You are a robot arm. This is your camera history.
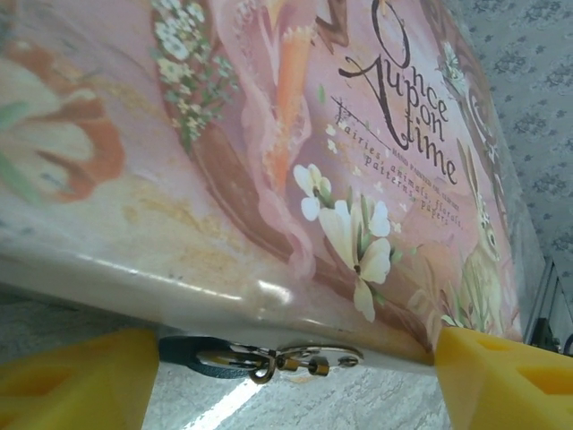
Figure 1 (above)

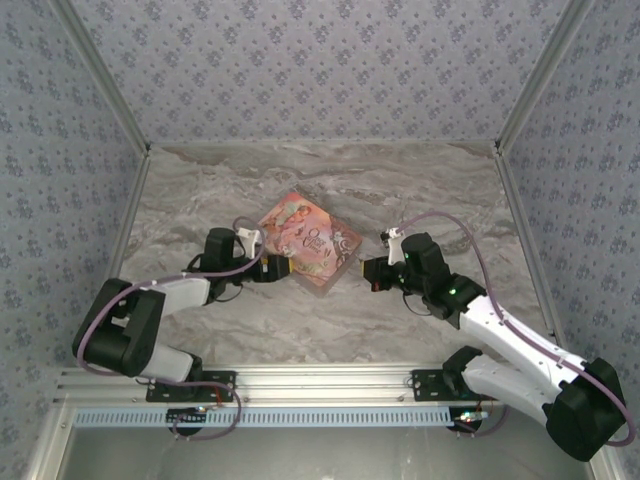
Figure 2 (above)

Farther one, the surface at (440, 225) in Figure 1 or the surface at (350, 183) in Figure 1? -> the surface at (440, 225) in Figure 1
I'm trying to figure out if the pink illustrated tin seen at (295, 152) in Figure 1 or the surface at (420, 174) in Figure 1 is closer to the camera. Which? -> the pink illustrated tin seen at (295, 152) in Figure 1
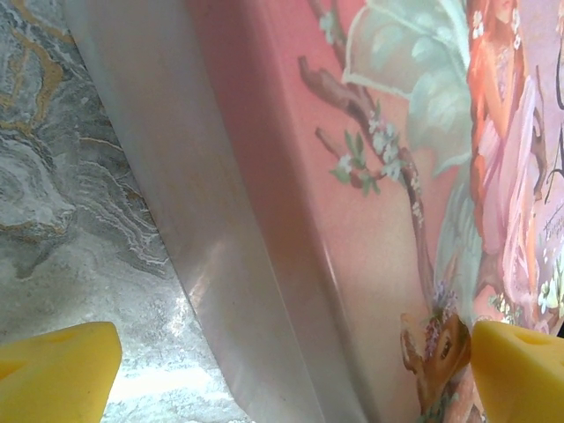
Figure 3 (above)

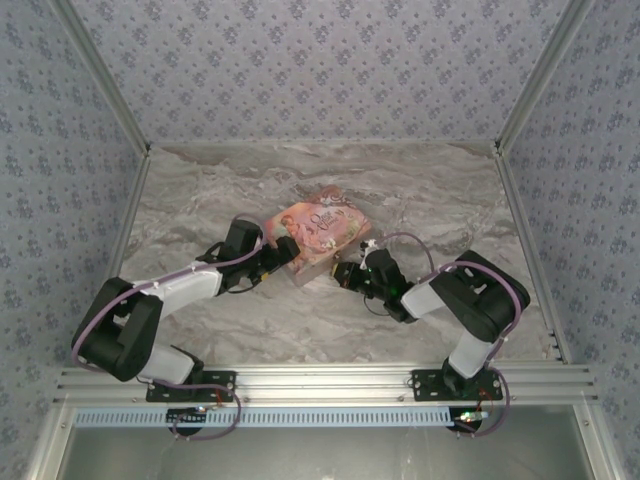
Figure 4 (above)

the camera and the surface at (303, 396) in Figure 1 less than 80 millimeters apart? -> no
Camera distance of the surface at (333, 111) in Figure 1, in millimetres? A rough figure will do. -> 88 millimeters
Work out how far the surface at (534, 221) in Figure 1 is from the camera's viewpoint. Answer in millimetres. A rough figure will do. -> 666 millimeters
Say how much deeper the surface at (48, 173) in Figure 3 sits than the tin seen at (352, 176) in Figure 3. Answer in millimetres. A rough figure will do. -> 30 millimeters
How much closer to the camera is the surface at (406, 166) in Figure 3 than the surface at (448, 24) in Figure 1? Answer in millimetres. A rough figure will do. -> 94 millimeters
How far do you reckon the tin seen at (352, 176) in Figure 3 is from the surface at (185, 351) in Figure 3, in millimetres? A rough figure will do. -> 101 millimeters
